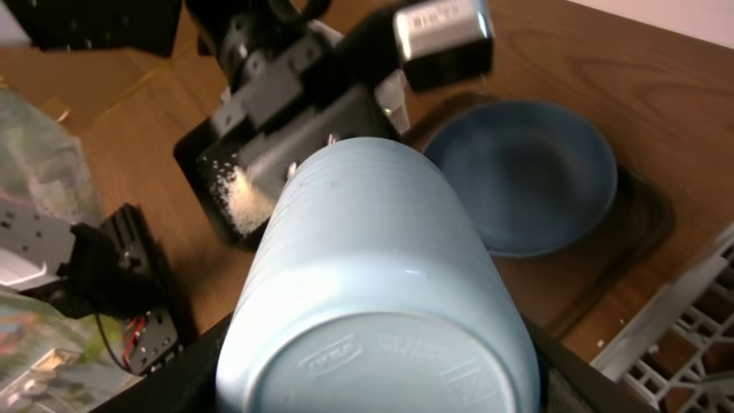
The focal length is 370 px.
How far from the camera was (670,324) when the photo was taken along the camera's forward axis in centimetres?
25.1

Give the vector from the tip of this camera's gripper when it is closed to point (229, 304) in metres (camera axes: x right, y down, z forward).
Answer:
(-0.175, 0.096, 0.393)

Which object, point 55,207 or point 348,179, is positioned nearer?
point 348,179

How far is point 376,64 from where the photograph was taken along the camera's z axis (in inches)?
6.92

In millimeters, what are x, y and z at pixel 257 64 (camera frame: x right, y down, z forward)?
(-51, -67, 179)

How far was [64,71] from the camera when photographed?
766 mm

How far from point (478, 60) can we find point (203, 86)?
2.420 ft

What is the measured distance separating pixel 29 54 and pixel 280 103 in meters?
0.87

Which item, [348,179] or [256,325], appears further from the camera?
[348,179]

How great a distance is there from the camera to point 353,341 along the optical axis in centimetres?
6.2

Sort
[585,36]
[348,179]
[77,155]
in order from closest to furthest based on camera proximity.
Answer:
[348,179] → [585,36] → [77,155]

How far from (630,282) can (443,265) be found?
38.2cm

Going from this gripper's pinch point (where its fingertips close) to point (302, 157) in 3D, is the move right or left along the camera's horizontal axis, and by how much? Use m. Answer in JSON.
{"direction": "left", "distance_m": 0.026}

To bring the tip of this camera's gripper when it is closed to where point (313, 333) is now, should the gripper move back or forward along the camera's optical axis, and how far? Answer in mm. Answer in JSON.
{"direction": "back", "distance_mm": 33}

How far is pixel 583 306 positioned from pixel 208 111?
0.69 meters

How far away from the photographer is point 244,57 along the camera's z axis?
0.601ft

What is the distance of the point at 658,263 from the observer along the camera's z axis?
14.04 inches

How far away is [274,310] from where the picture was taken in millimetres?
64

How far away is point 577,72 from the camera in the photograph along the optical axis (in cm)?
49.9

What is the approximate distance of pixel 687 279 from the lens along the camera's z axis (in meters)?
0.29

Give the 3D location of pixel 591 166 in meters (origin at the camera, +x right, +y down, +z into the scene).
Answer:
(0.241, -0.040, 0.391)

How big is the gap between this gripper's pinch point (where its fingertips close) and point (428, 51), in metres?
0.13

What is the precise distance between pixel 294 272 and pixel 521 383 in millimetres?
45

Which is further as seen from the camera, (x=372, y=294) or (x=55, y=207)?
(x=55, y=207)

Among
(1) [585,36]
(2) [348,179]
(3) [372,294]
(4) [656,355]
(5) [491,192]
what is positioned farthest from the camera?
(1) [585,36]

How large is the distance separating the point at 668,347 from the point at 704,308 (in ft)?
0.15

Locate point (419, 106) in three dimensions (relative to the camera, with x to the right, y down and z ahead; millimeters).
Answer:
(83, -147, 556)
